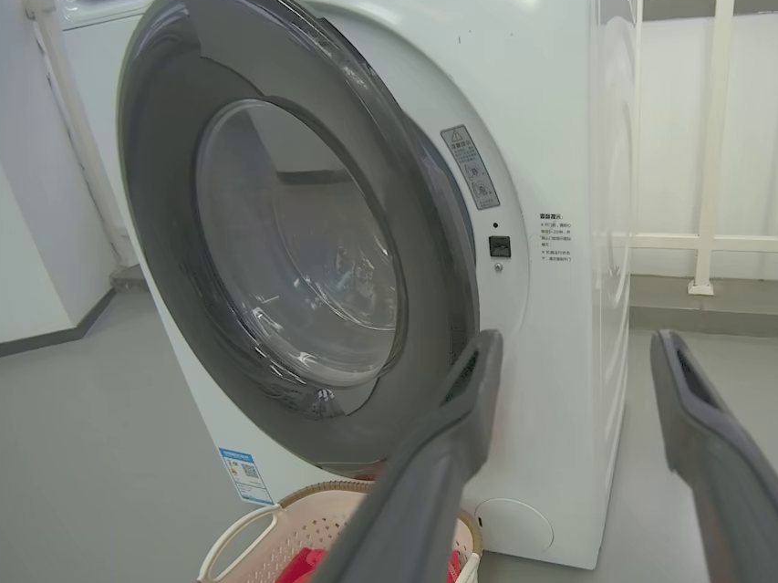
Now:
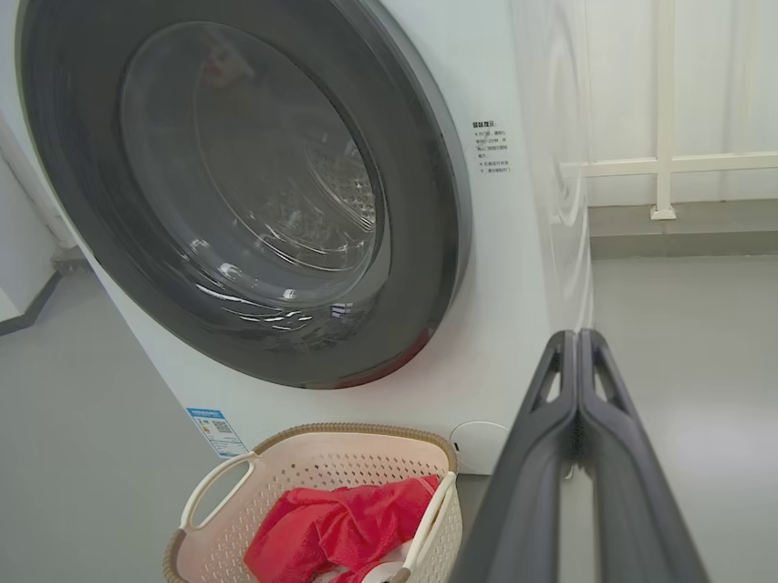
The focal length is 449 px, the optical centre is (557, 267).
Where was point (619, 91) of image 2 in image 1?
[665, 168]
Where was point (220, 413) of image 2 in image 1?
[250, 457]
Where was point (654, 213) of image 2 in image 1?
[692, 287]
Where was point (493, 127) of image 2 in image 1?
[559, 219]
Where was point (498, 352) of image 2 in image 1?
[535, 433]
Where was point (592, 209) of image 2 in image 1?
[632, 278]
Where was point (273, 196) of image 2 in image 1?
[336, 256]
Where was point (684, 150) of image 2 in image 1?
[725, 228]
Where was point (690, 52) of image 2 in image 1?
[737, 136]
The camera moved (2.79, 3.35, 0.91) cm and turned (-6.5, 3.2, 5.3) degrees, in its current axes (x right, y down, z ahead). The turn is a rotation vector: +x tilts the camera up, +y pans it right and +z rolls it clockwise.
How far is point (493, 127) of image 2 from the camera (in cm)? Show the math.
Same point in image 1: (559, 219)
Lens distortion: small
Corrected for the turn = (559, 219) rotated by (6.5, -3.2, -5.3) degrees = (527, 168)
Parallax in y = 168 - 127 = 41 px
Pixels from centre = 168 - 267 = -99 px
Depth = (focal length * move down - pixels from centre * move ahead) / parallax = (449 * 3.35 - (-99) * 0.91) / 41 = (1504.15 - (-90.09)) / 41 = 1594.24 / 41 = 38.9 cm
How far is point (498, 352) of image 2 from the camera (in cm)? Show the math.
Same point in image 1: (535, 433)
Lens distortion: small
Corrected for the turn = (535, 433) rotated by (6.5, -3.2, -5.3) degrees = (524, 380)
Parallax in y = 380 - 352 = 28 px
Pixels from centre = 380 - 267 = 113 px
Depth = (focal length * move down - pixels from centre * move ahead) / parallax = (449 * 3.35 - 113 * 0.91) / 28 = (1504.15 - 102.83) / 28 = 1401.32 / 28 = 50.0 cm
